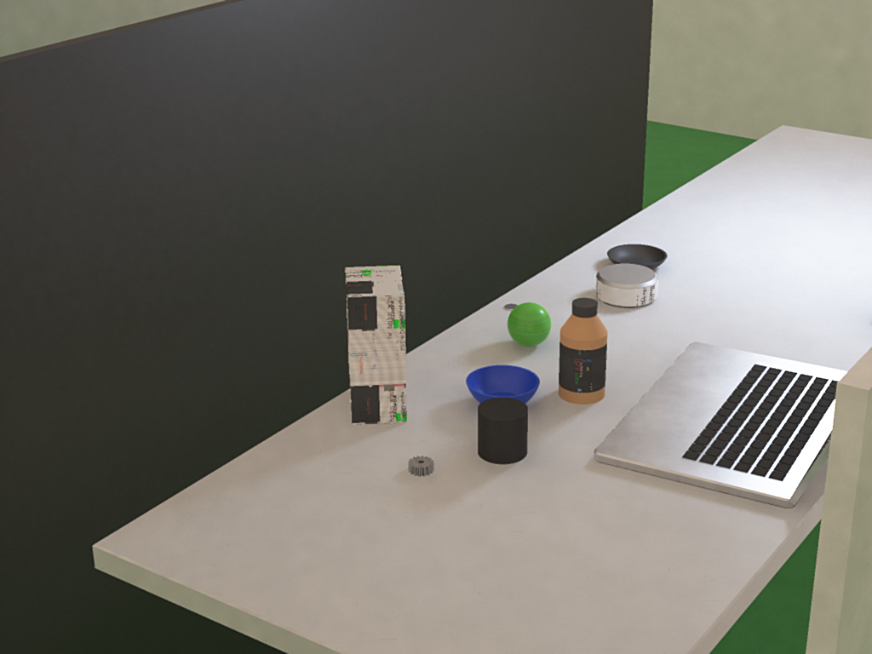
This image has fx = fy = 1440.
The distance from the camera to the laptop at (731, 425) is 1.63 metres.
Out of the surface at (341, 232) and the cylinder at (502, 430), the one further from the camera is the surface at (341, 232).
From the camera's viewpoint, the closer of the surface at (254, 155) and the box at (376, 345) is the box at (376, 345).
From where the picture was taken, the bottle at (582, 354) is about 1.68 metres away.
The distance between the lens and the surface at (760, 415) is 1.65 metres.
